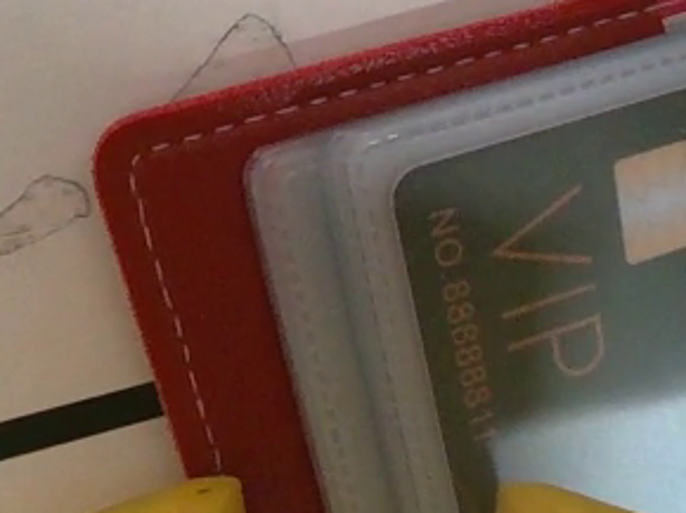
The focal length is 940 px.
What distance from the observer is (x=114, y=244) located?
84 millimetres

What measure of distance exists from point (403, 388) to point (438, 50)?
3.3cm

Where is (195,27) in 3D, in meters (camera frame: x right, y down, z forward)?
(-0.013, -0.021, 0.084)

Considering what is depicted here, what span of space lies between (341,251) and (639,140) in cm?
3.2

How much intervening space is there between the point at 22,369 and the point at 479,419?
0.147 feet

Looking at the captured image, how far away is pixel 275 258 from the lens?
8.6 cm

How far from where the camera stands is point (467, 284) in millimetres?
91

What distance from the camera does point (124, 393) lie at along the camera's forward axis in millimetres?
93

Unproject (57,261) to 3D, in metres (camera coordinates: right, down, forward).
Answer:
(-0.026, 0.000, 0.087)

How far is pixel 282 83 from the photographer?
0.085 meters

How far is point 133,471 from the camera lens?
3.76 inches

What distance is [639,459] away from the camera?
10.3cm

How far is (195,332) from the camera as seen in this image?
88mm

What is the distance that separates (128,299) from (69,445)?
16 mm
